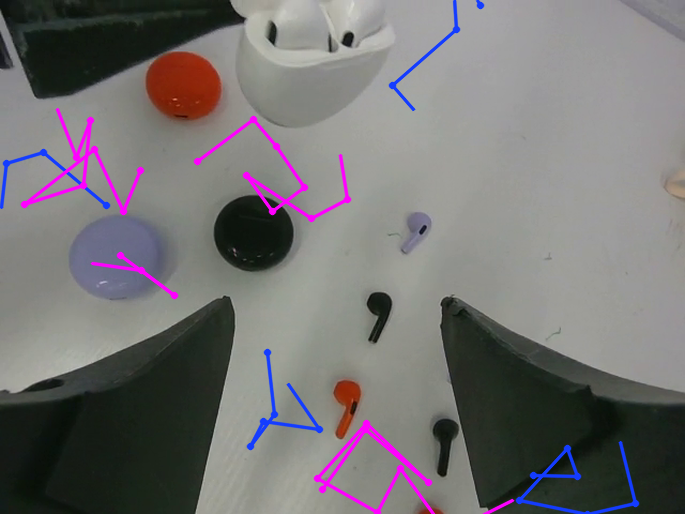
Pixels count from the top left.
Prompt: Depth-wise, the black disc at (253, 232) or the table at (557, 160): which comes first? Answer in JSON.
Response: {"value": "black disc"}

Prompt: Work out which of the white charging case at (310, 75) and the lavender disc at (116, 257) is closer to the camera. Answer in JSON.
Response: {"value": "white charging case"}

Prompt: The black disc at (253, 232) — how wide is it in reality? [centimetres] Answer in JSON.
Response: {"value_cm": 4.7}

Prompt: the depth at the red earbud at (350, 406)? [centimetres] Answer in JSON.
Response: {"value_cm": 24.2}

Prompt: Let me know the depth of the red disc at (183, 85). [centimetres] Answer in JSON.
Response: {"value_cm": 27.6}

